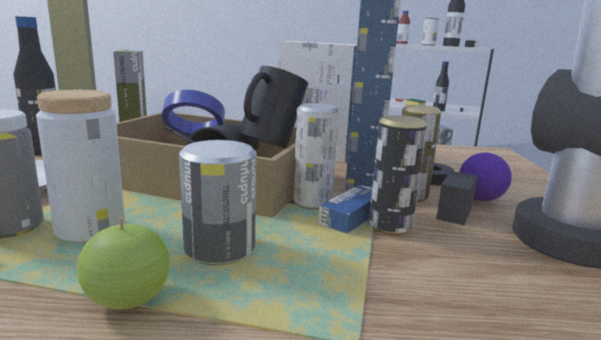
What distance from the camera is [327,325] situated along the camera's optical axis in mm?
334

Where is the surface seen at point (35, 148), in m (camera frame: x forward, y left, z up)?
(0.732, 0.463, 0.038)

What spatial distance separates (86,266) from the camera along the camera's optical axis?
1.032 feet

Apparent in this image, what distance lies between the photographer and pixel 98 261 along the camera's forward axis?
31.2 centimetres

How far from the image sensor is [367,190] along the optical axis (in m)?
0.562

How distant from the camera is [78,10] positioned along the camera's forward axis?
2.055 meters

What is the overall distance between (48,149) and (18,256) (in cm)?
10.9

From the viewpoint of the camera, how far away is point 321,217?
19.99 inches

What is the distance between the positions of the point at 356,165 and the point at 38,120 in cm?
40.3

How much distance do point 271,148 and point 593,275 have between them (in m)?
0.474

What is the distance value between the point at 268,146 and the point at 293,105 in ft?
0.443

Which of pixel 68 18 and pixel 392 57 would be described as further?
pixel 68 18

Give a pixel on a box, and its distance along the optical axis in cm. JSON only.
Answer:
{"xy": [456, 197], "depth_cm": 53.0}

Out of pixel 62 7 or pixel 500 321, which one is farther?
pixel 62 7

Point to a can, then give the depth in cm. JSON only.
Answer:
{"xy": [315, 154], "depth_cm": 52.8}

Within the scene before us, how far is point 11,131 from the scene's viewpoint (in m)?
0.424

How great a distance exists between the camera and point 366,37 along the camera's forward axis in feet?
1.867

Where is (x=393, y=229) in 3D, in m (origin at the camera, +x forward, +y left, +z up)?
(0.488, -0.108, -0.069)

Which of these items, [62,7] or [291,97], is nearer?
[291,97]
